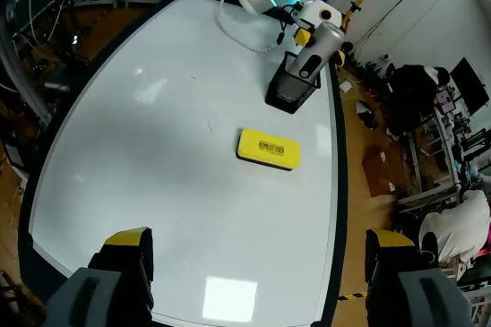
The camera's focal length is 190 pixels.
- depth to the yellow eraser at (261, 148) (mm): 316
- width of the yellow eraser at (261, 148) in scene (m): 0.053
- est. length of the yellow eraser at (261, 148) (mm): 109
